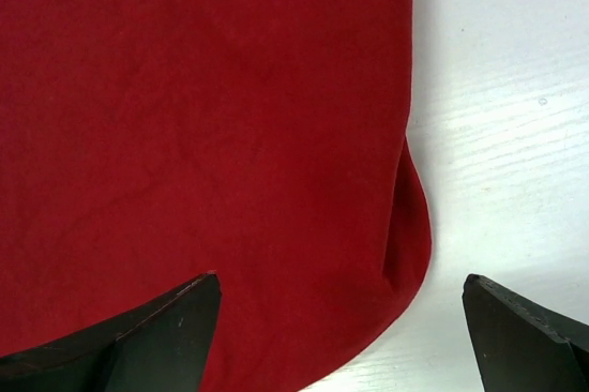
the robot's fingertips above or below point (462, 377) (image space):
Above.
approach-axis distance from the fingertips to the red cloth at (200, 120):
10.7 centimeters.
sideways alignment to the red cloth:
Left: 7.5 centimeters.
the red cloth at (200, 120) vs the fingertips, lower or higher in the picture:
Higher.
